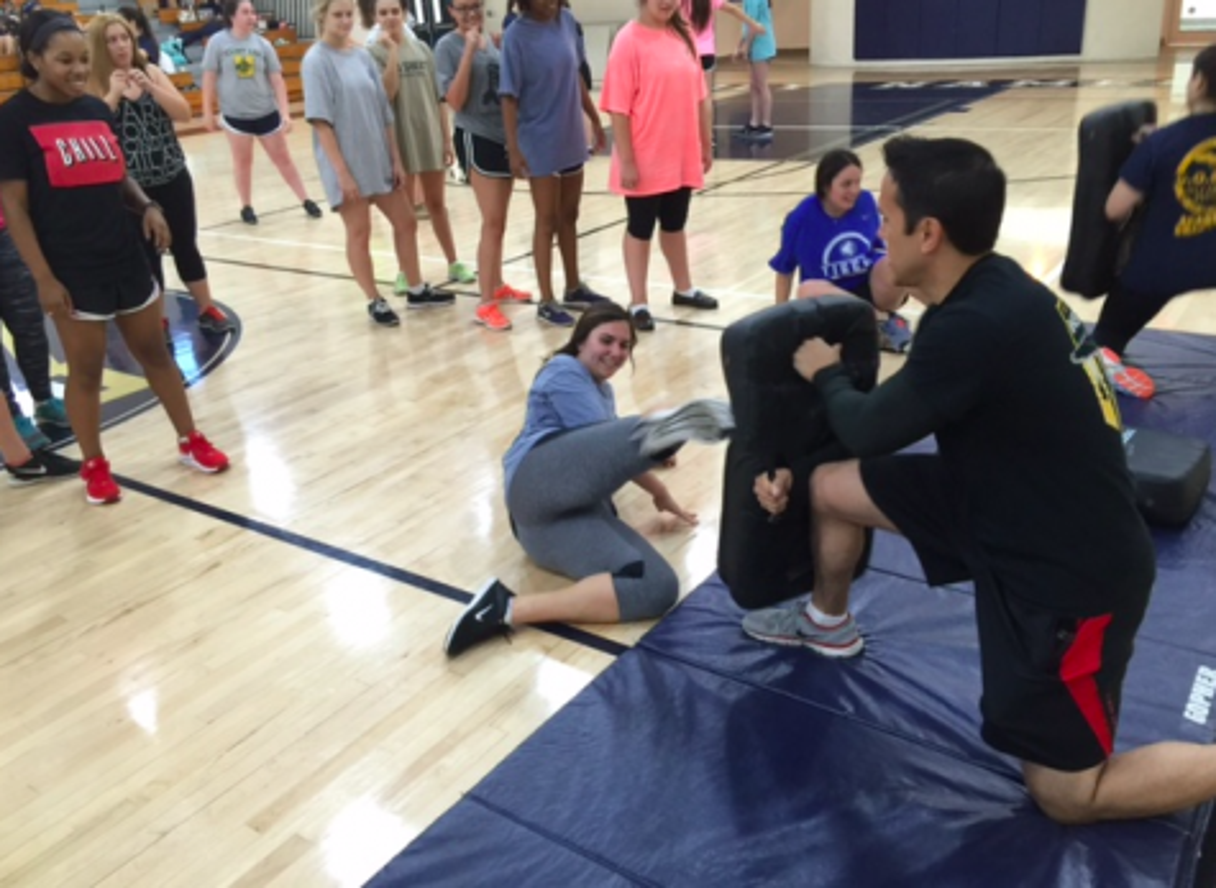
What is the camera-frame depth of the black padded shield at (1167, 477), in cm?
286.1
